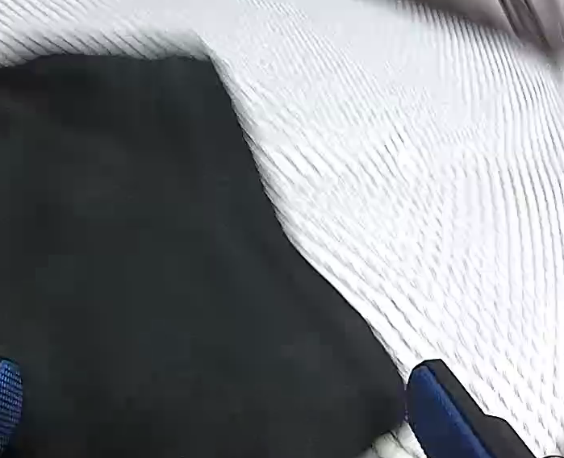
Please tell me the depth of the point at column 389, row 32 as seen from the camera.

The photo places the point at column 389, row 32 at a depth of 43 cm.

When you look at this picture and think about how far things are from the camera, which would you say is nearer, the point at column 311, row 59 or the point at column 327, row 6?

Comparing the point at column 311, row 59 and the point at column 327, row 6, the smaller distance from the camera belongs to the point at column 311, row 59.

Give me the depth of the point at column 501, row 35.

The distance between the lens and the point at column 501, row 35 is 49 cm.

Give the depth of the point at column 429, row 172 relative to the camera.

The photo places the point at column 429, row 172 at a depth of 28 cm.

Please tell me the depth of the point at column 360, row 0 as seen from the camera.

The point at column 360, row 0 sits 48 cm from the camera.

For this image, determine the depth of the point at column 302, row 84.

In this image, the depth of the point at column 302, row 84 is roughly 32 cm.

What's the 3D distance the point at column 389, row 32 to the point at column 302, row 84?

From the point at column 389, row 32 to the point at column 302, row 84 it is 16 cm.

